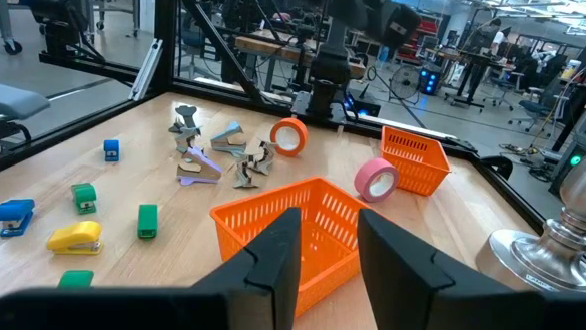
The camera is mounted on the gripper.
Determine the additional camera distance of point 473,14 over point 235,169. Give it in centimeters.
about 311.7 centimetres
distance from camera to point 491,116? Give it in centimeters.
about 388.4 centimetres
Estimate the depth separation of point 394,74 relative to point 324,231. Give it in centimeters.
about 324.3 centimetres
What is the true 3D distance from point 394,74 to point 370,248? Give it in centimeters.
about 384.9 centimetres
